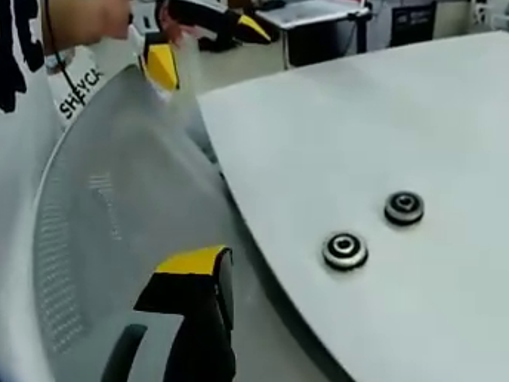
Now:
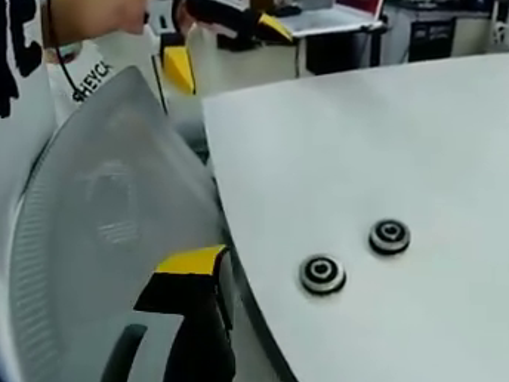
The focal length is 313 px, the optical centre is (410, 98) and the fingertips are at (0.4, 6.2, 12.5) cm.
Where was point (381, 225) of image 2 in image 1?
[395, 198]
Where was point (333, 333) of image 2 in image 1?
[360, 306]
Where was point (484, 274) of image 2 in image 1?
[497, 238]
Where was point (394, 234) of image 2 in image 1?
[409, 205]
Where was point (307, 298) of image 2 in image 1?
[330, 274]
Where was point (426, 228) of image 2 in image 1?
[437, 199]
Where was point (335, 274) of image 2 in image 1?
[357, 249]
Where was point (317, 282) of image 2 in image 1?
[340, 257]
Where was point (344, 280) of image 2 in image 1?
[367, 254]
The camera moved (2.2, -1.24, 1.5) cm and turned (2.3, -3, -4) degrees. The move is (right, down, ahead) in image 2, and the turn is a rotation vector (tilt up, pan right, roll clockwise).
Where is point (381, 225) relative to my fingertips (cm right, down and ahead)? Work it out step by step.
Match in image 1: (395, 198)
Lens distortion: small
With the camera's turn undone = (395, 198) rotated by (-2.3, 3, 4) degrees = (404, 211)
Parallax in x = 404 - 381 = 23 px
Pixels from centre = 404 - 410 = -6 px
Depth = (focal length * move right - pixels from centre * move ahead) / parallax = (313 * 2.2 - (-6) * 1.5) / 23 = (688.6 - (-9)) / 23 = 697.6 / 23 = 30.3 cm
Right of the camera: about -3.0 cm
Down from the camera: about 13.1 cm
Offset = (right, down, depth) - fingertips = (-3.0, 13.1, 30.3) - (0.4, 6.2, 12.5) = (-3.4, 6.9, 17.8) cm
Would closing now pinch that exact spot? no
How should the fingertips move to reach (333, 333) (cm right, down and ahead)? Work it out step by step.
Match in image 1: (360, 306)
Lens distortion: too large to triangulate
Depth by eye: about 20.1 cm
Right of the camera: about -6.4 cm
Down from the camera: about 19.5 cm
Offset = (right, down, depth) - fingertips = (-6.4, 19.5, 20.1) - (0.4, 6.2, 12.5) = (-6.8, 13.3, 7.6) cm
Would closing now pinch that exact spot? no
